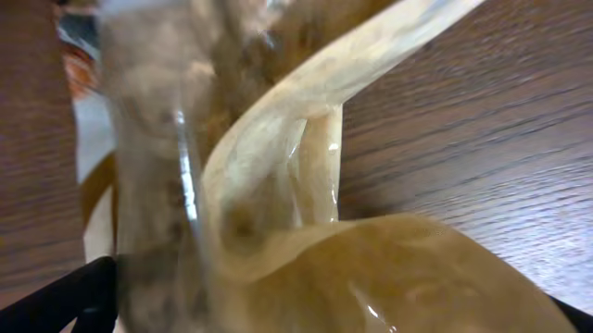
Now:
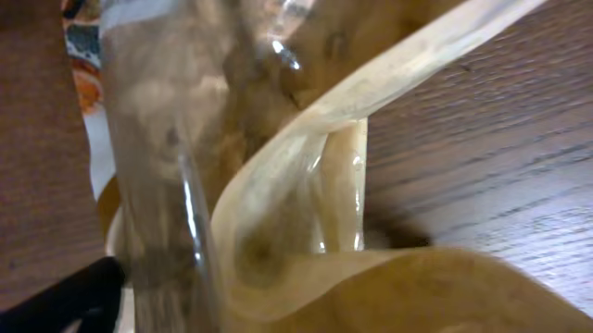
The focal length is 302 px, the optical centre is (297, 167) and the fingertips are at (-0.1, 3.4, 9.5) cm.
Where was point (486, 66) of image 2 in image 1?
[446, 44]
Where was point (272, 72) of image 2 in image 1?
[255, 59]
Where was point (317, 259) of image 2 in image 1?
[293, 233]
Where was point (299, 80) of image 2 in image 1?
[278, 66]
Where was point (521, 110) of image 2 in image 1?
[477, 85]
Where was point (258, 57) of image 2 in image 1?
[243, 45]
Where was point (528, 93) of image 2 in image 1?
[483, 70]
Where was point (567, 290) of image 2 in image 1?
[521, 252]
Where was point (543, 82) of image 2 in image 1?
[496, 60]
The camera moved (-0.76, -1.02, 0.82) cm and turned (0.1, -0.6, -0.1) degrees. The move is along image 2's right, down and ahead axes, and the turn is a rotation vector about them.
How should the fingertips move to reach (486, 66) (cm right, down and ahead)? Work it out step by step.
Match in image 1: (446, 44)
Lens distortion: small
Without the rotation = (446, 44) rotated by (-0.1, 0.6, 0.1) degrees = (450, 44)
Disparity in x = 450 − 486 = -36 px
Pixels from centre = 450 − 297 = 153 px
Depth = (focal length × move right − pixels from centre × move ahead) ÷ disparity = (302 × (-0.76) − 153 × 0.82) ÷ (-36) = (-229.52 − 125.46) ÷ (-36) = -354.98 ÷ (-36) = 9.9 cm
Right of the camera ≈ 6.3 cm
Down from the camera ≈ -3.4 cm
From the fingertips = (right, down, depth) − fingertips = (6.3, -3.4, 9.9) − (-0.1, 3.4, 9.5) = (6.4, -6.8, 0.4) cm
Is that point where the fingertips would close? no
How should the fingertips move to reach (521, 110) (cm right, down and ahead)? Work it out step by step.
Match in image 1: (477, 85)
Lens distortion: small
Without the rotation = (477, 85) rotated by (-0.1, 0.6, 0.1) degrees = (481, 85)
Disparity in x = 481 − 521 = -40 px
Pixels from centre = 481 − 297 = 184 px
Depth = (focal length × move right − pixels from centre × move ahead) ÷ disparity = (302 × (-0.76) − 184 × 0.82) ÷ (-40) = (-229.52 − 150.88) ÷ (-40) = -380.4 ÷ (-40) = 9.5 cm
Right of the camera = (x − centre x) × depth ÷ focal length = (521 − 297) × 9.5 ÷ 302 = 7.0 cm
Down from the camera = (y − centre y) × depth ÷ focal length = (110 − 167) × 9.5 ÷ 302 = -1.8 cm
From the fingertips = (right, down, depth) − fingertips = (7.0, -1.8, 9.5) − (-0.1, 3.4, 9.5) = (7.1, -5.2, 0.0) cm
Is that point where the fingertips would close? no
